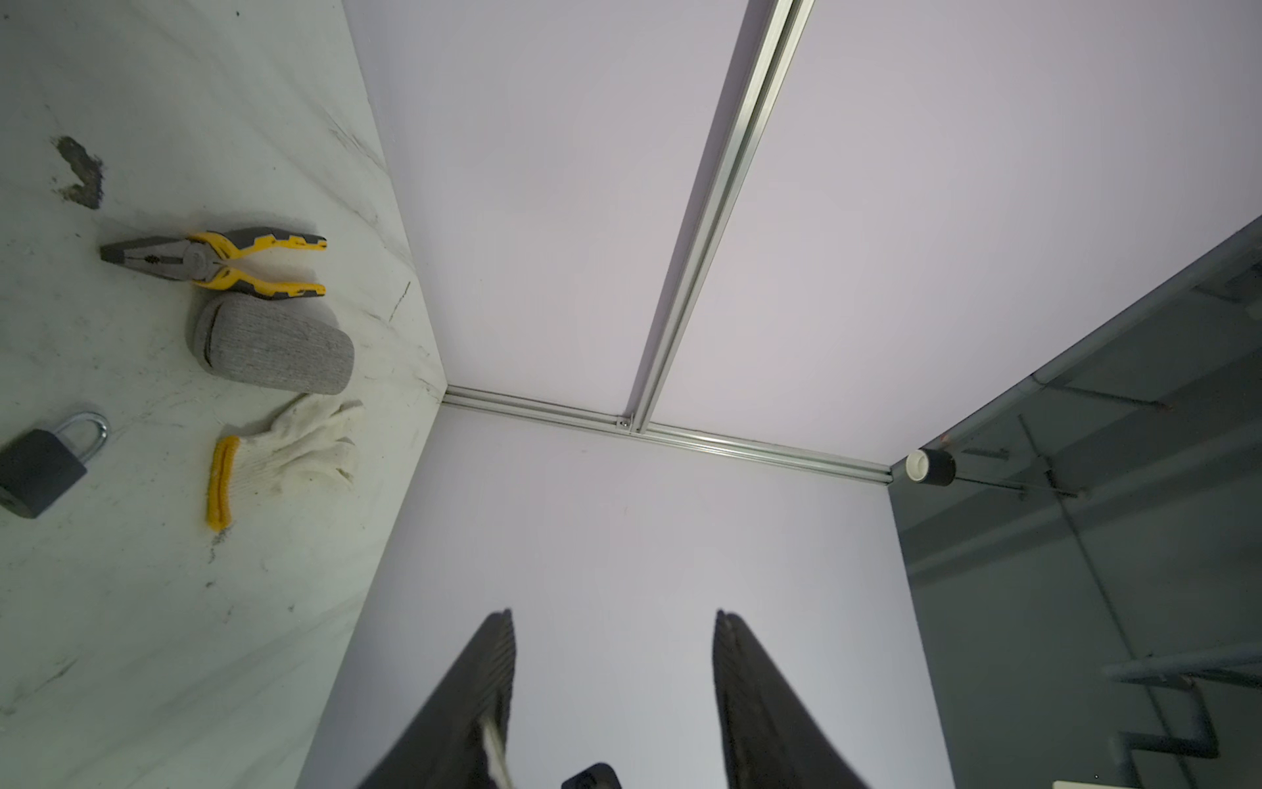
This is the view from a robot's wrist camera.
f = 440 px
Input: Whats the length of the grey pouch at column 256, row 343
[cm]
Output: Maybe 13.9 cm.
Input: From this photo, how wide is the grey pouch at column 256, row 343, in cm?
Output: Roughly 5.8 cm.
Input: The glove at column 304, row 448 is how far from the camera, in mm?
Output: Approximately 425 mm.
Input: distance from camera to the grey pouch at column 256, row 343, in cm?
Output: Around 31.5 cm.
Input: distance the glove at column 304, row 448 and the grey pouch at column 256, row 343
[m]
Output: approx 0.145 m
